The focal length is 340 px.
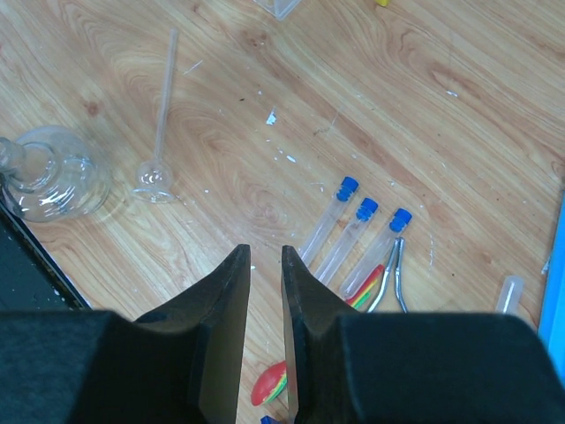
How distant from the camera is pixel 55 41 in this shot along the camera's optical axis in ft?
1.131

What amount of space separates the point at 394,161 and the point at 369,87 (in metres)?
0.072

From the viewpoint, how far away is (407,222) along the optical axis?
272 millimetres

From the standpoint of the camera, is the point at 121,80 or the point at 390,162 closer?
the point at 390,162

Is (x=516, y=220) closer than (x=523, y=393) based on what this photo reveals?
No

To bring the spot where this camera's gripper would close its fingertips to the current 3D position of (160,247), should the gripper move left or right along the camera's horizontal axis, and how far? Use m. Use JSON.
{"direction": "left", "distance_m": 0.096}

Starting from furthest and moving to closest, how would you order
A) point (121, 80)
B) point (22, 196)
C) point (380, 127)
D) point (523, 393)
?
point (121, 80) > point (380, 127) > point (22, 196) > point (523, 393)

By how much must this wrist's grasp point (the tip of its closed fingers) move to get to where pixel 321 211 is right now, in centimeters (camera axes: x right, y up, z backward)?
(4.1, 1.8, -13.9)

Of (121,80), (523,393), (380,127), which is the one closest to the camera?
(523,393)

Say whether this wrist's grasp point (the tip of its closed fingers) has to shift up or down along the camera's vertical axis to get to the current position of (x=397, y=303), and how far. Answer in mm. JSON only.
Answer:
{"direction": "down", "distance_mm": 54}

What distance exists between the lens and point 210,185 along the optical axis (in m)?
0.301

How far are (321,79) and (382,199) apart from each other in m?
0.122

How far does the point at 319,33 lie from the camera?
32.0cm

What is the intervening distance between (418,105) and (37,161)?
0.307 m

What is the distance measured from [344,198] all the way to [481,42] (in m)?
0.192

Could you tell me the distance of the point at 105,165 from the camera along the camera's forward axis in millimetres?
308

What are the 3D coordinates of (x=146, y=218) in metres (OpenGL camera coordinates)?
(-0.116, -0.008, -0.300)

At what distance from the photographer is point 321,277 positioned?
27.6 centimetres

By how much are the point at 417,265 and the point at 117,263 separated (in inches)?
9.84

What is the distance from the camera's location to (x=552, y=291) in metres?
0.254

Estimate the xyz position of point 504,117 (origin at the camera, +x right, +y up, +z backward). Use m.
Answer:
(0.192, 0.079, -0.290)

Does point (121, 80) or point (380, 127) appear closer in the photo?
point (380, 127)

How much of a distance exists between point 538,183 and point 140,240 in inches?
13.20

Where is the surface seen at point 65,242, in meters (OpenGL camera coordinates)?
(-0.190, -0.029, -0.302)

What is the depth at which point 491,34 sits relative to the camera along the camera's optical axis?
1.002 feet

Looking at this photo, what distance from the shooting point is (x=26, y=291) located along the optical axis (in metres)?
0.296

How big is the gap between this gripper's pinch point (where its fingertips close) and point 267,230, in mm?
140
